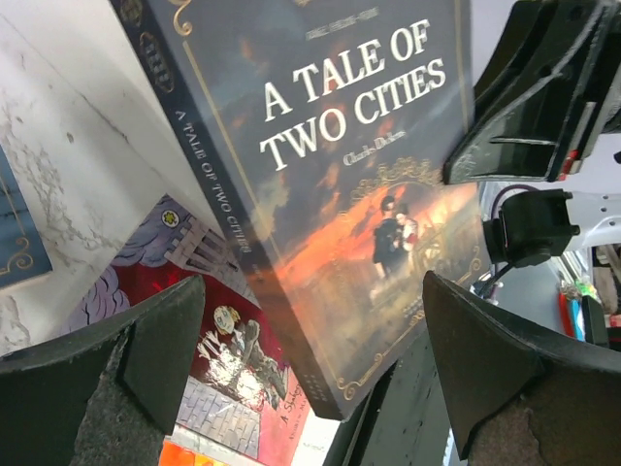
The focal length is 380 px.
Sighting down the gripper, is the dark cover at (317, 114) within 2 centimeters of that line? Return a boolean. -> false
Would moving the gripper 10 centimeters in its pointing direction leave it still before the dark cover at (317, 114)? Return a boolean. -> false
